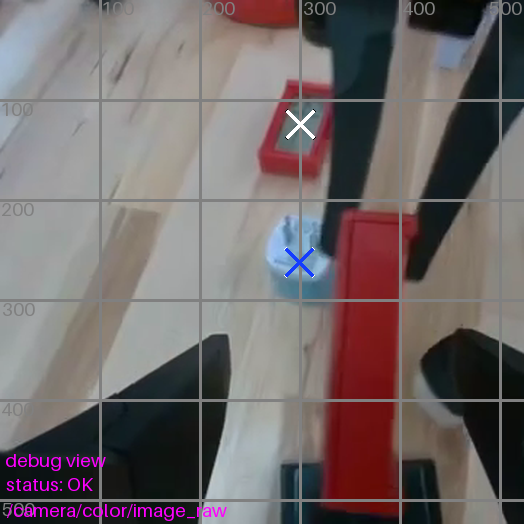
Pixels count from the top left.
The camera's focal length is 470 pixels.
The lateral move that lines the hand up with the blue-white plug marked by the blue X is 1.2 centimetres to the left.
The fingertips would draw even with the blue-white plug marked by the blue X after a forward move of 10.3 centimetres.
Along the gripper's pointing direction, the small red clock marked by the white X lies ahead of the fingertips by 19.6 centimetres.
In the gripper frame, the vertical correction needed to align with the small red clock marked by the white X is 3.9 centimetres up.
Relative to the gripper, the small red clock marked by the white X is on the left.
